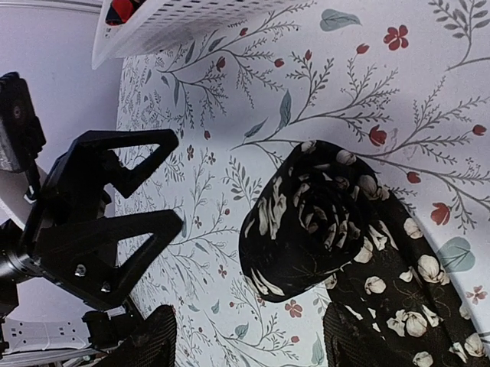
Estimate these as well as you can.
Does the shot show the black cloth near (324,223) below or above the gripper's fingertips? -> above
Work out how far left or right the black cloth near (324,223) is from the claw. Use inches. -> right: 1.6
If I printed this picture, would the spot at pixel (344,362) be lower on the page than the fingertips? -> yes
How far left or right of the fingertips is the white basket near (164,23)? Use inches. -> left: 2.6
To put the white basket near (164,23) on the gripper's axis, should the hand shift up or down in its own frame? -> up
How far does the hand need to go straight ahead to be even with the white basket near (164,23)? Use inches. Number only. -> 6.0
